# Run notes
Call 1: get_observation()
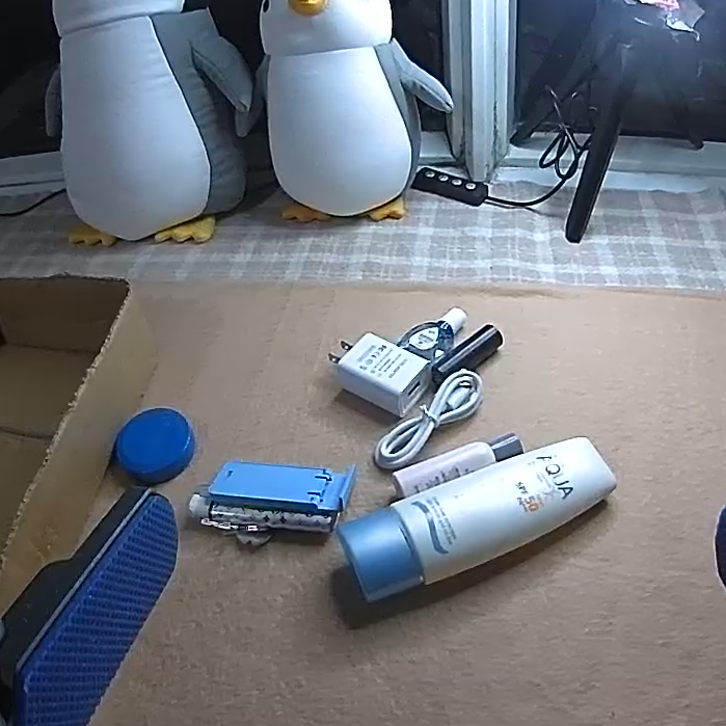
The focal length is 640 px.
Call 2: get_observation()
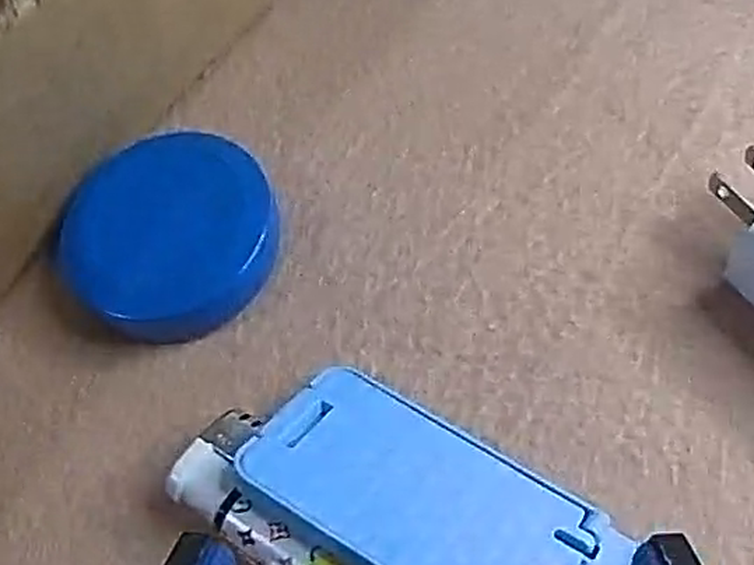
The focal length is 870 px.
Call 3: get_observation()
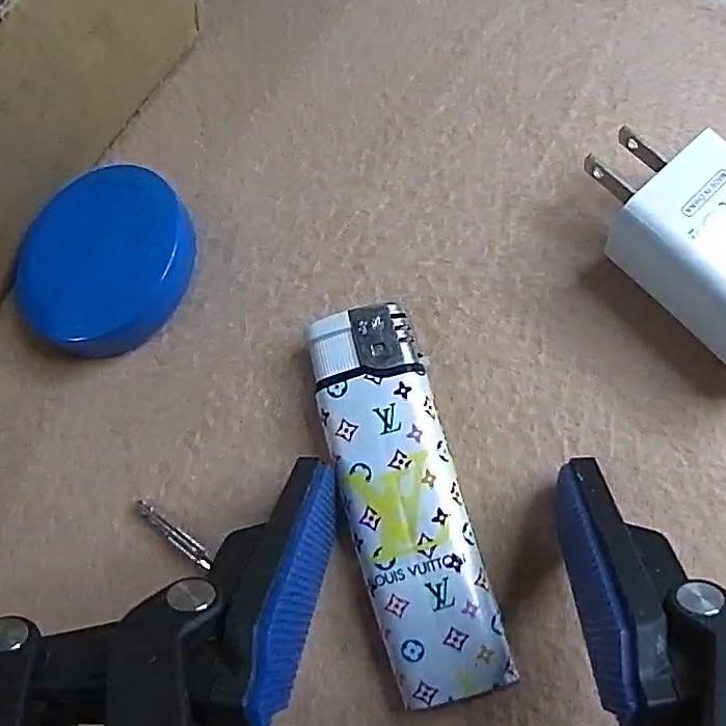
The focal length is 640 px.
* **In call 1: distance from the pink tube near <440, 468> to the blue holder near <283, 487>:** 8 centimeters
